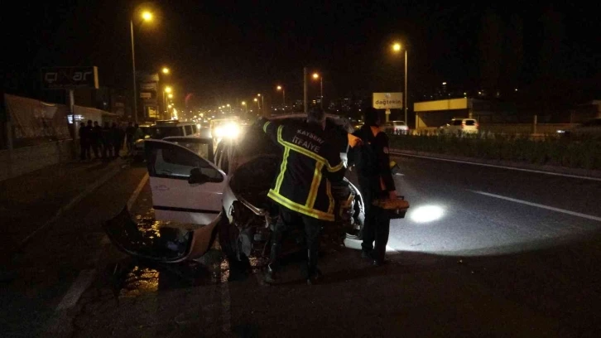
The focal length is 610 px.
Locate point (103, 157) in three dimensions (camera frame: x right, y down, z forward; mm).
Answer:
(-8307, -470, 25656)

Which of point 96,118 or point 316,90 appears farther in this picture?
point 316,90

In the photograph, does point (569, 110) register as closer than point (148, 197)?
No

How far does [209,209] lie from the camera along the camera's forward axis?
8562mm

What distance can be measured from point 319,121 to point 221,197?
2682 millimetres

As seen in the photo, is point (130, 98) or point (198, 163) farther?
point (130, 98)

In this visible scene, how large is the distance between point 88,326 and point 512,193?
10174 millimetres

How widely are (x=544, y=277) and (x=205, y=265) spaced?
12.5ft

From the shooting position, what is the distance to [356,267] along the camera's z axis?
7.01m

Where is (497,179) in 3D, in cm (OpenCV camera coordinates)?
(524, 27, 1619)

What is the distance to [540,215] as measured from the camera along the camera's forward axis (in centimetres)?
1023

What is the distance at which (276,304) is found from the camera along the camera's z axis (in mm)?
5809

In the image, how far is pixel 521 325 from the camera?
5.13m

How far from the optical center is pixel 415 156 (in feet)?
91.5

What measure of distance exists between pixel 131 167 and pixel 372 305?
59.4 ft

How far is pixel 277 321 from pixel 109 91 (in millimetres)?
59926

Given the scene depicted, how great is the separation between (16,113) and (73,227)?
35.1 ft

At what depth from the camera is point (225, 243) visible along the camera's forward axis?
720 centimetres

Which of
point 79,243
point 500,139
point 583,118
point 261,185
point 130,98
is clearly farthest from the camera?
point 130,98

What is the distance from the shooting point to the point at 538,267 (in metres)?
6.94

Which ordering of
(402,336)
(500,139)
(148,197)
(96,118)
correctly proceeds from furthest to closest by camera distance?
(96,118) → (500,139) → (148,197) → (402,336)

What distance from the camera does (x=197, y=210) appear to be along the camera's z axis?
8.57 metres

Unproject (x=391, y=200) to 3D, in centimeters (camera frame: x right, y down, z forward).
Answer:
(100, 34, 669)
